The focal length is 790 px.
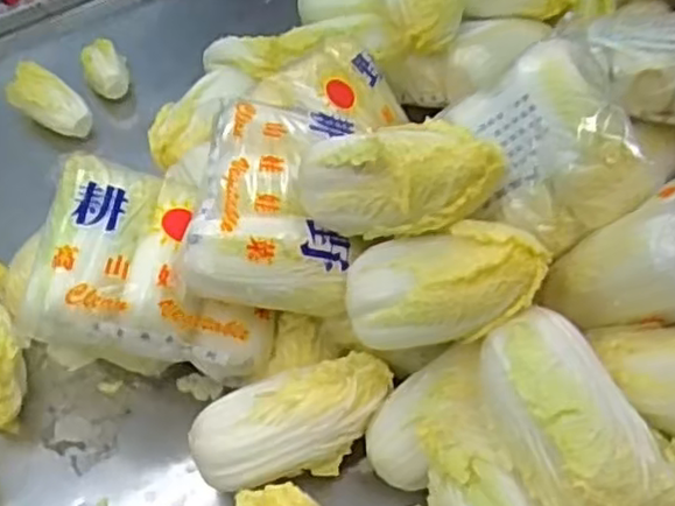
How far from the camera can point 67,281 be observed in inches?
22.18

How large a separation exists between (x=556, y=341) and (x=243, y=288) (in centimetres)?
21.1

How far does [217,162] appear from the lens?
0.601 metres

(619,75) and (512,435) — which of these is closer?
(512,435)

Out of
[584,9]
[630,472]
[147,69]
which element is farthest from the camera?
[147,69]

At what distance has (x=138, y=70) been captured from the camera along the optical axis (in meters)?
1.016

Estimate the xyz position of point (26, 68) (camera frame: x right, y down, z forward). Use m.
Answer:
(-0.343, -0.204, 0.874)

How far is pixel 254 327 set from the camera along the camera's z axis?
0.605m

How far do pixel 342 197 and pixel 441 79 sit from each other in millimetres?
314

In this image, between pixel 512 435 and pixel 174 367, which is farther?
pixel 174 367

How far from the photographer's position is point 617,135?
0.507 m

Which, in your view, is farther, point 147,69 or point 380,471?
point 147,69

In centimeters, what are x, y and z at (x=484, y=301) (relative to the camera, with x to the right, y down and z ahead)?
(8.9, 2.9, 47.4)

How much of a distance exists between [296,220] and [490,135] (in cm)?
14.7

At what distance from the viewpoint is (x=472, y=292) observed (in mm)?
475

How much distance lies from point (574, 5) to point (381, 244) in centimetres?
42.1

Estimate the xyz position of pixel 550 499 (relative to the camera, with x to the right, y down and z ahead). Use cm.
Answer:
(11.6, 13.4, 42.7)

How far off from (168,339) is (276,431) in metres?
0.106

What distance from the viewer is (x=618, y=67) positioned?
27.49 inches

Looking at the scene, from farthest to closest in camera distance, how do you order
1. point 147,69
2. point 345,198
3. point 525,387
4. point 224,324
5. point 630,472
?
1. point 147,69
2. point 224,324
3. point 345,198
4. point 525,387
5. point 630,472

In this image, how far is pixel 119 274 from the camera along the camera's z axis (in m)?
0.572

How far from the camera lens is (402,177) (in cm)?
48.8

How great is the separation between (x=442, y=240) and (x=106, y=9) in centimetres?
75.1
